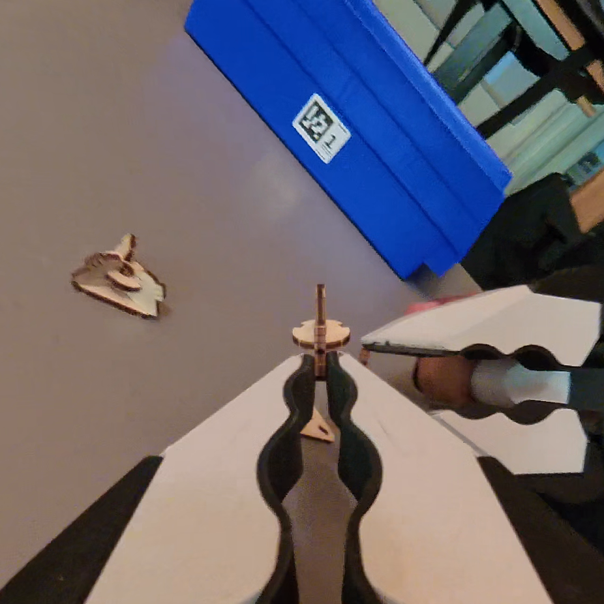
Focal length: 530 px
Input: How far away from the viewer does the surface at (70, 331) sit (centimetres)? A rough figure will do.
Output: Approx. 18 cm.
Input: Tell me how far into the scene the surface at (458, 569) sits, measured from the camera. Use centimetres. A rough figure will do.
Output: Approx. 7 cm.
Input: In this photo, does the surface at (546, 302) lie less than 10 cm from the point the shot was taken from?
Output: No.
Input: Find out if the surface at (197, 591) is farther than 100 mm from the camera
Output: No.
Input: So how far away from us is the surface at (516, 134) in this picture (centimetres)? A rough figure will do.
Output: Approx. 527 cm.
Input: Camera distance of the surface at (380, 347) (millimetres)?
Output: Approx. 157 mm.
